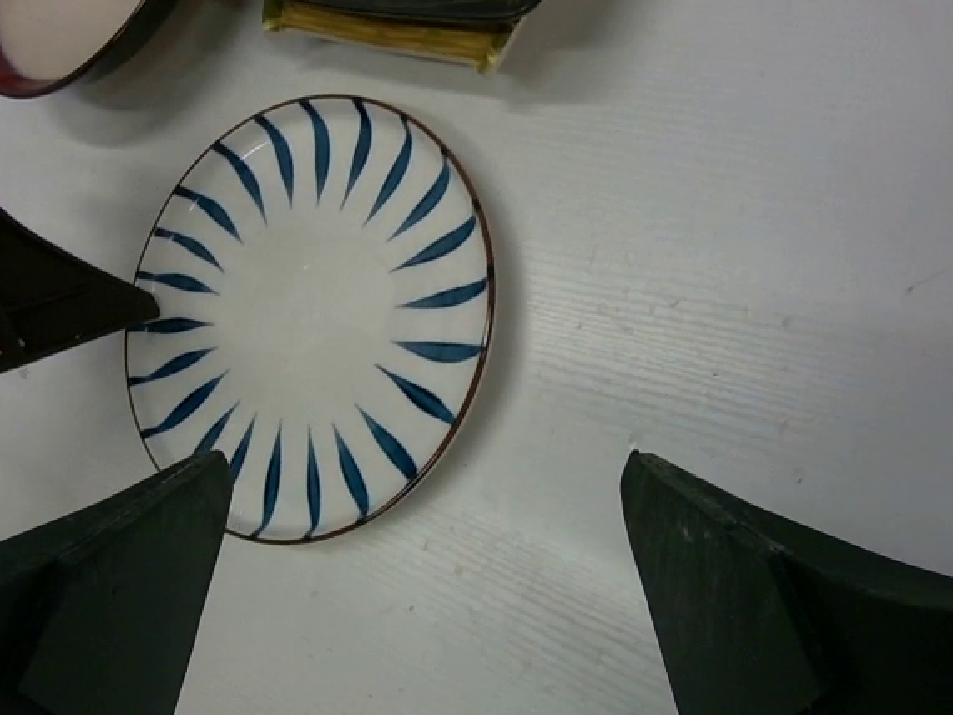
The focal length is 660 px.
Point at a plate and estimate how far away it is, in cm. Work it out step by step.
Location: (317, 264)
Edges: (274, 542), (346, 97)
Apparent span = sqrt((346 - 274)^2 + (542 - 97)^2) = 451 px
True span ≈ 20.5 cm
Distance = focal length * true span / apparent span = 660 * 20.5 / 451 = 30.0 cm
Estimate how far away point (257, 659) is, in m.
0.296
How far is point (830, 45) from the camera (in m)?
0.220
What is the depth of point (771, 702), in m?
0.084
